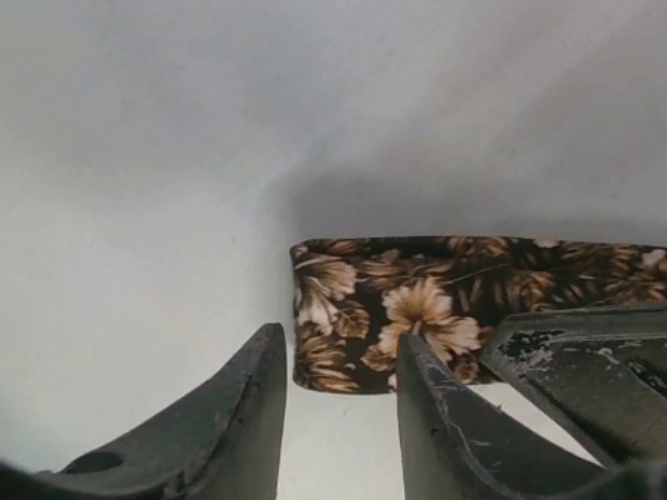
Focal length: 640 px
<question>From this vantage point, how far off is the surface at [67, 3]? I need it in inches. Leave out the unit.</question>
<answer>6.2</answer>
<question>Judging from the image, how far is the surface at [166, 145] from the surface at [385, 133]? I need it in inches. Leave out the unit.</question>
<answer>2.5</answer>
<question>ok so the surface at [661, 342] and the surface at [269, 36], which one is further away from the camera in this shot</question>
<answer>surface at [269, 36]</answer>
<question>What distance separates the surface at [467, 3] from the camera? I need it in inches. Leave out the unit.</question>
<answer>7.3</answer>
<question>Camera distance of the surface at [166, 145]? I need it in inches. Leave out the unit.</question>
<answer>6.7</answer>
<question>Give the depth of the surface at [346, 207] relative to the camera. I need it in inches. Leave out the unit.</question>
<answer>7.5</answer>
